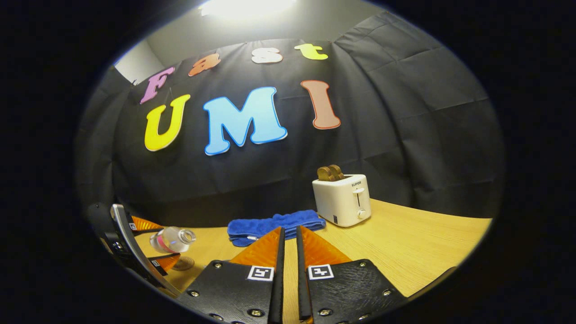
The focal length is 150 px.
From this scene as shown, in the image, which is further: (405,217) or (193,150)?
(193,150)

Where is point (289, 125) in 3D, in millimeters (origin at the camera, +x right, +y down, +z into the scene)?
(4, -206, 635)

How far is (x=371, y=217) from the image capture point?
1.358 ft

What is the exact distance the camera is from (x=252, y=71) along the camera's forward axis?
25.80 inches

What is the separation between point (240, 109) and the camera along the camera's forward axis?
616 millimetres

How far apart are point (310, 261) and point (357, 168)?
2.242 feet

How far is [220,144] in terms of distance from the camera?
1.928ft

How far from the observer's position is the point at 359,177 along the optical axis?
39.9cm

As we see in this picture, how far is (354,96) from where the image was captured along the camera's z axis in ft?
2.21

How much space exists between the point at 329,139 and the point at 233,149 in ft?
1.46

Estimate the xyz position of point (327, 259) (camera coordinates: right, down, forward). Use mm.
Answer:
(28, 75, 80)

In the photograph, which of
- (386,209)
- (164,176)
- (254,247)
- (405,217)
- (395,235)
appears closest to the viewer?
(254,247)

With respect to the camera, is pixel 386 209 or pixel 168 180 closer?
pixel 386 209

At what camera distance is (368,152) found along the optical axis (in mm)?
653

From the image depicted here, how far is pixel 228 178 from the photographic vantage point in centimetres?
58.7

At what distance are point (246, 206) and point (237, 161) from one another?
0.23 m

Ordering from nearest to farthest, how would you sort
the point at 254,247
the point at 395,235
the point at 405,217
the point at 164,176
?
the point at 254,247
the point at 395,235
the point at 405,217
the point at 164,176

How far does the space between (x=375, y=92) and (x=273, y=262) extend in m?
0.88

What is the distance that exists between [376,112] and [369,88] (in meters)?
0.17

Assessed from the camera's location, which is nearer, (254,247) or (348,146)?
(254,247)

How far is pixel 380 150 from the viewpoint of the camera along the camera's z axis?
614 mm

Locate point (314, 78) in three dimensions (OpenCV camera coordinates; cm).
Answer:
(15.4, -57.6, 68.7)

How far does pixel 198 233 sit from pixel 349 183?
65.7 cm
